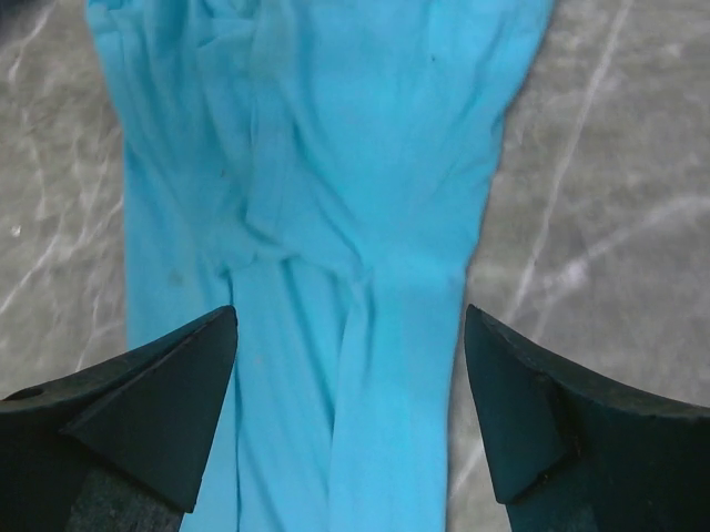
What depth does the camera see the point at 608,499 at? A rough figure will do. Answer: 63 mm
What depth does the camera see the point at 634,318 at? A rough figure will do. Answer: 273 mm
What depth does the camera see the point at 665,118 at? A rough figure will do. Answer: 262 mm
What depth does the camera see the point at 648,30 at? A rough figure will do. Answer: 260 mm
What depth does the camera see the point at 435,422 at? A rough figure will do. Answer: 291 mm
